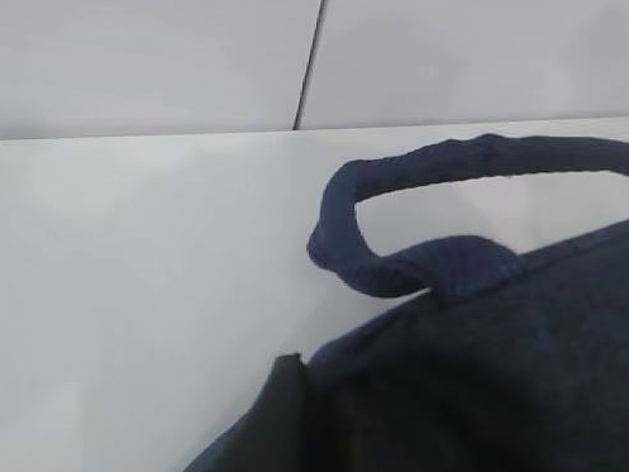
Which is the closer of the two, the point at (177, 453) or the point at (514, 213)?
The point at (177, 453).

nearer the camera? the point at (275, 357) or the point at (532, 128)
The point at (275, 357).

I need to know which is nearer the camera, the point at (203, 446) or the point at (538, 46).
The point at (203, 446).

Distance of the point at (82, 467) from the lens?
9.8 inches.

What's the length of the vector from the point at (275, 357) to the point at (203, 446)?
2.1 inches.

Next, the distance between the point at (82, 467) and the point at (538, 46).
13.9 inches.

